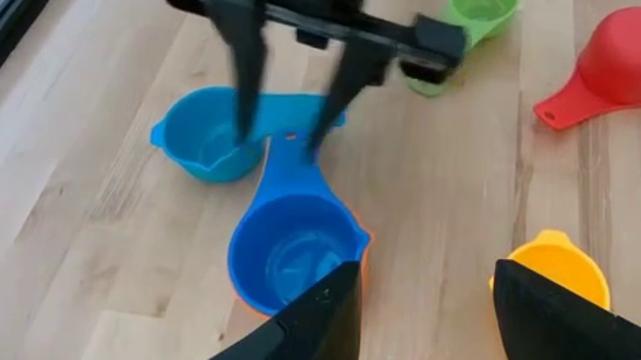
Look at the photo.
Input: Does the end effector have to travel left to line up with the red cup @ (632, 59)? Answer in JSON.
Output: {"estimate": false}
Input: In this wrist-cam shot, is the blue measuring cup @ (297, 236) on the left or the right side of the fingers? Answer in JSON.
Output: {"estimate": "left"}
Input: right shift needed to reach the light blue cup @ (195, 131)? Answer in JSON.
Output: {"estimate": false}
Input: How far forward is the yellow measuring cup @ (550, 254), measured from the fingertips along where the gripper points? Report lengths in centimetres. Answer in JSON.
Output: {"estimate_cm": 16.0}
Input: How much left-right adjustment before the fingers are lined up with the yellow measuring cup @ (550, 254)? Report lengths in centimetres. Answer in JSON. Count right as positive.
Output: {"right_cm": 9.3}
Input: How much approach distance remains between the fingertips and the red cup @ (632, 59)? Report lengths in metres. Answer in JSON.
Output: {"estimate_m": 0.260}
